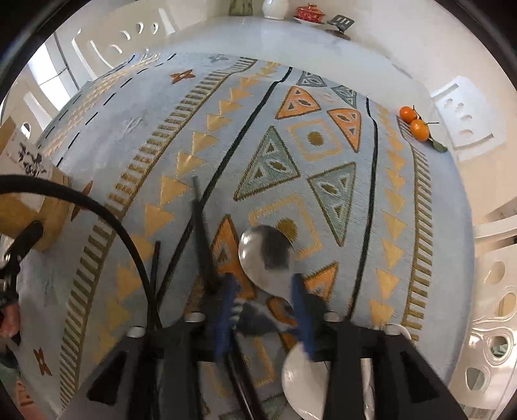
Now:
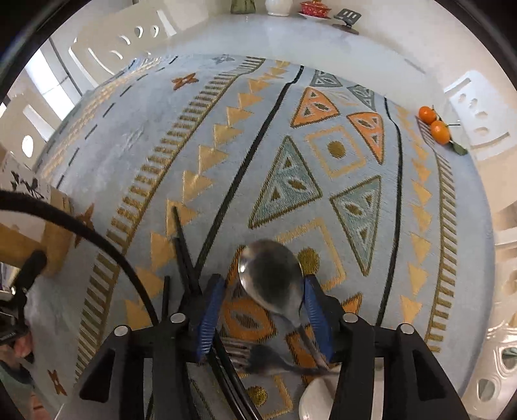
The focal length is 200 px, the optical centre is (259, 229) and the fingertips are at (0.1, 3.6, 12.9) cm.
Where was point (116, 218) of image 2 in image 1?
[113, 193]
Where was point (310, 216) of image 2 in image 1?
[289, 193]
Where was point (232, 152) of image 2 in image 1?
[222, 138]
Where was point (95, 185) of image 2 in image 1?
[94, 165]
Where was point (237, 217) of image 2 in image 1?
[224, 191]
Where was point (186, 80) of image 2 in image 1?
[184, 76]
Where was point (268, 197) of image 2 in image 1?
[252, 175]
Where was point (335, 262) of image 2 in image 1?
[312, 232]
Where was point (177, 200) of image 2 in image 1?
[171, 176]
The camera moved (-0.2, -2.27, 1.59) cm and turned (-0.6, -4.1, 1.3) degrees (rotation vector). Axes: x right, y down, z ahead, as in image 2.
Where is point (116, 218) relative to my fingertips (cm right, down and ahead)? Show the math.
Same point in image 1: (113, 193)
Lens distortion: too large to triangulate
Estimated depth ≈ 13.5 cm
Right of the camera ≈ -11.9 cm
Down from the camera ≈ -0.9 cm
Offset = (right, down, depth) − fingertips = (-11.9, -0.9, 13.5) − (0.1, 3.6, 12.9) = (-12.0, -4.5, 0.6) cm
Would closing now pinch that exact spot? no
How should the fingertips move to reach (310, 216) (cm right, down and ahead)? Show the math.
Same point in image 1: (289, 193)
Lens distortion: small
Corrected for the turn = (289, 193) rotated by (0.6, 4.1, -1.3) degrees = (303, 189)
Parallax in y = 189 − 216 = -27 px
Pixels from centre = 189 − 229 = -40 px
Depth = (focal length × move down − pixels from centre × move ahead) / parallax = (200 × (-2.27) − (-40) × 1.59) / (-27) = (-454 − (-63.6)) / (-27) = -390.4 / (-27) = 14.5 cm
Right of the camera = (x − centre x) × depth / focal length = (310 − 259) × 14.5 / 200 = 3.7 cm
Down from the camera = (y − centre y) × depth / focal length = (216 − 229) × 14.5 / 200 = -0.9 cm
Offset = (right, down, depth) − fingertips = (3.7, -0.9, 14.5) − (0.1, 3.6, 12.9) = (3.6, -4.5, 1.6) cm
Would closing now pinch that exact spot? no
